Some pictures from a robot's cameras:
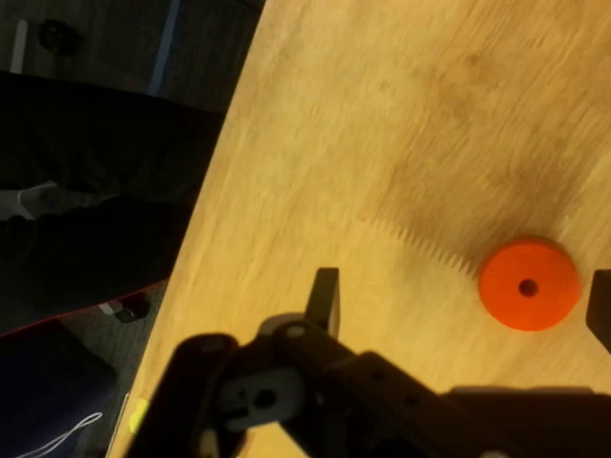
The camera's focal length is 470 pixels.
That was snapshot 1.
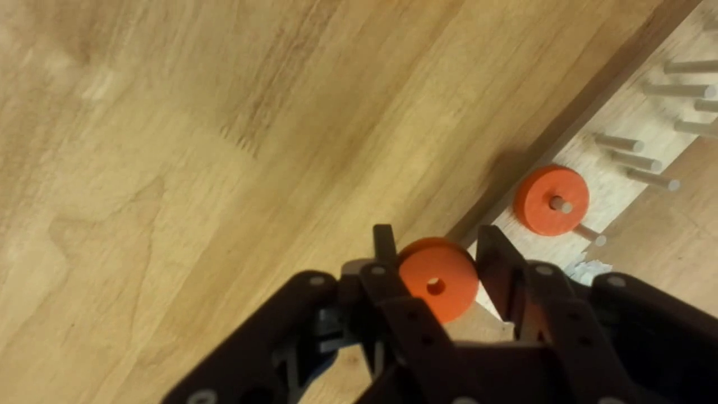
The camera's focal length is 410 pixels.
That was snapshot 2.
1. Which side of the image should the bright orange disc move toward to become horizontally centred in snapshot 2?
left
